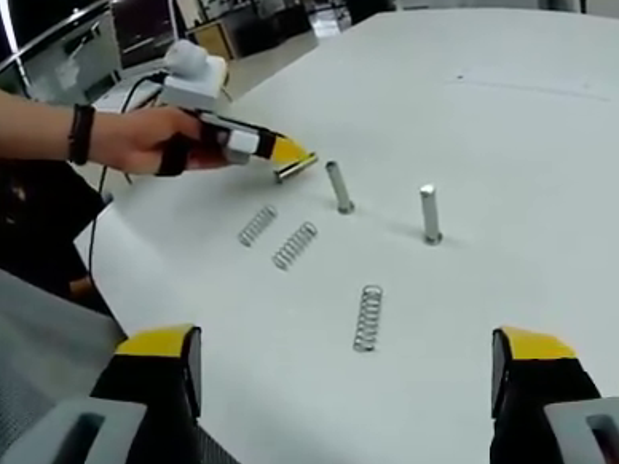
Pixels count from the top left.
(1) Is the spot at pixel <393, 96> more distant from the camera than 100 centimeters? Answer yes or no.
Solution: no
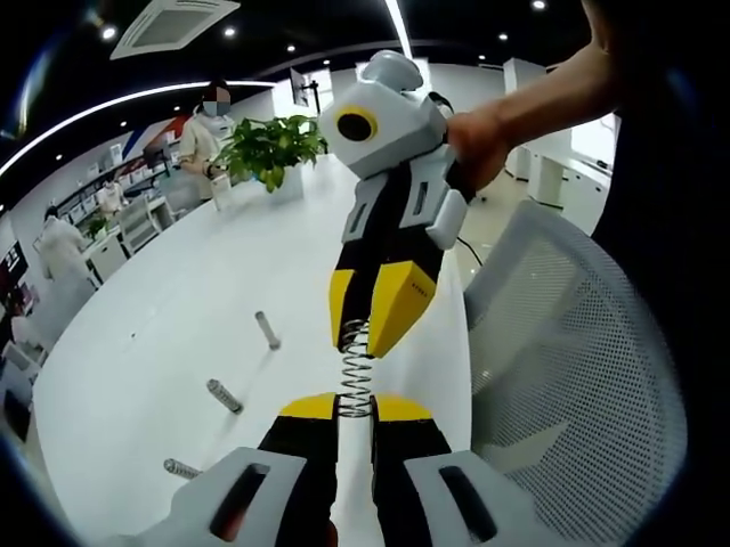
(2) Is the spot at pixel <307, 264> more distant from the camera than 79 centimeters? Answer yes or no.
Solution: no
